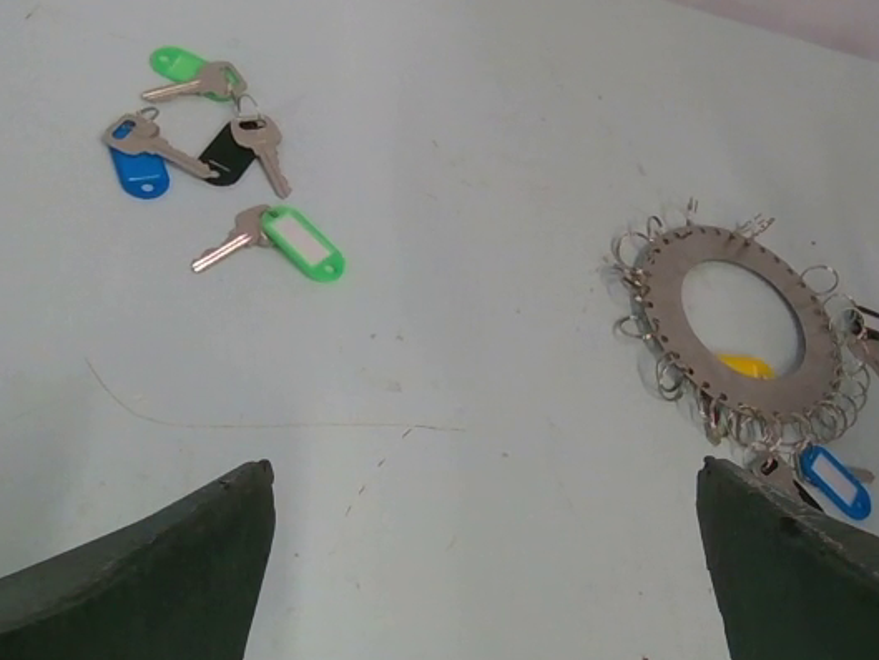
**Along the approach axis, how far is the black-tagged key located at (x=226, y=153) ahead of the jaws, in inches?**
Roughly 9.7 inches

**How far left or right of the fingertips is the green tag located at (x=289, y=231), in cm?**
Left: 9.9 centimetres

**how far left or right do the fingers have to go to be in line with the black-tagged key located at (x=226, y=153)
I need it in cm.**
Left: 13.5 centimetres

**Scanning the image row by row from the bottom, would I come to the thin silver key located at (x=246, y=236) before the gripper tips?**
No

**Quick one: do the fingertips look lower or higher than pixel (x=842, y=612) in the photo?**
Higher

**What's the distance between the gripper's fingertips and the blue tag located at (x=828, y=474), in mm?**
Roughly 308 millimetres

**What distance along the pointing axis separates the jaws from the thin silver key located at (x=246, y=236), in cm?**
Roughly 19.9 centimetres

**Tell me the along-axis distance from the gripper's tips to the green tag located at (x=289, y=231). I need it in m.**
Roughly 0.207 metres

